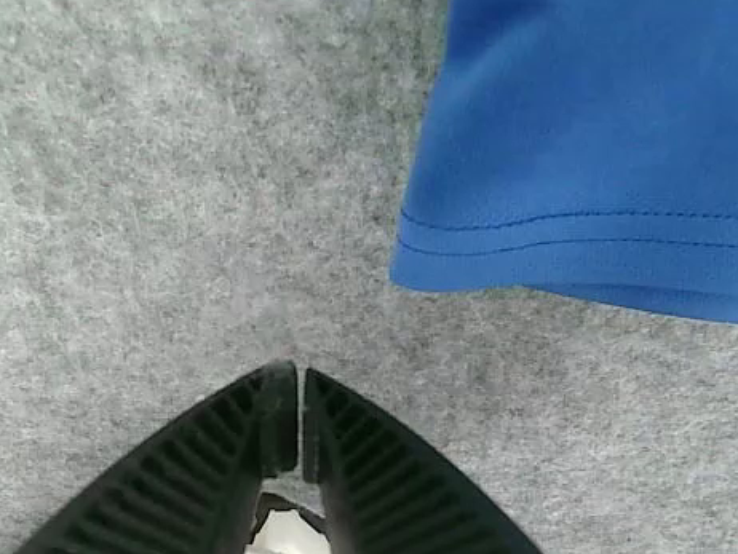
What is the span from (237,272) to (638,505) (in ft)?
0.52

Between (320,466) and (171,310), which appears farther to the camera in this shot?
(171,310)

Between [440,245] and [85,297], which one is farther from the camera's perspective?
[85,297]

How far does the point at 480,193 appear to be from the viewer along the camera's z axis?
14.4 centimetres

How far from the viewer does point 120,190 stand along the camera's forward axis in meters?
0.19

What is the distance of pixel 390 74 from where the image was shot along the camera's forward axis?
0.17m

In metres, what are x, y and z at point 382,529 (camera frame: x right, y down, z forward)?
(0.002, 0.033, 0.094)

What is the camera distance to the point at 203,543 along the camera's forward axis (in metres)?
0.09

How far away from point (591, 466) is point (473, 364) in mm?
60

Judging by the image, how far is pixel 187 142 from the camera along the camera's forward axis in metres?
0.18

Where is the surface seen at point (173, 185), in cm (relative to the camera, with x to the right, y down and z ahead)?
(-5.2, -2.4, 19.1)

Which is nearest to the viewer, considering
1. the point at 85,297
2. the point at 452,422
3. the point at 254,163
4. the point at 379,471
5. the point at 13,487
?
the point at 379,471

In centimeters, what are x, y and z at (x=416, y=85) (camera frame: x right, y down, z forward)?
(1.1, -4.6, 17.4)

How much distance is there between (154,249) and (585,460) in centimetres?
15.4

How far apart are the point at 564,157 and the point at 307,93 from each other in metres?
0.07

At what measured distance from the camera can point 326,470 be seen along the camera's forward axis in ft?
0.37

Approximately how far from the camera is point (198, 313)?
214 millimetres

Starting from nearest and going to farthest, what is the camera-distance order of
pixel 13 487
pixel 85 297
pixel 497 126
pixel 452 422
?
pixel 497 126 → pixel 85 297 → pixel 452 422 → pixel 13 487

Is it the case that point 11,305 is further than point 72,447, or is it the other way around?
point 72,447

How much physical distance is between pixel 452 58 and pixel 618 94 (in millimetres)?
31

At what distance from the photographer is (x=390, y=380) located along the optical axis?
0.23 m

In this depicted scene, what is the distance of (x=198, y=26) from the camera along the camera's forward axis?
167mm

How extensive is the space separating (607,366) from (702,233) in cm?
7.4
